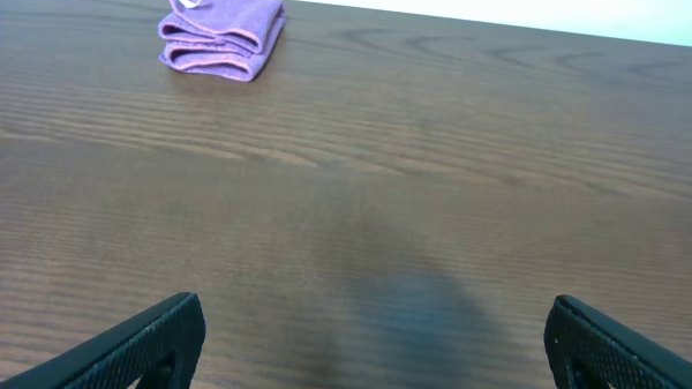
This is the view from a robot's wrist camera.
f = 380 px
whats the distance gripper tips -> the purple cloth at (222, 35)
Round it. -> 37 centimeters
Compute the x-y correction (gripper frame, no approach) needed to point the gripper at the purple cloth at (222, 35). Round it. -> left: 15 centimeters, up: 4 centimeters
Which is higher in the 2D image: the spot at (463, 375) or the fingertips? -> the fingertips
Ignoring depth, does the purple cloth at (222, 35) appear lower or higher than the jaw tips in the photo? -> higher
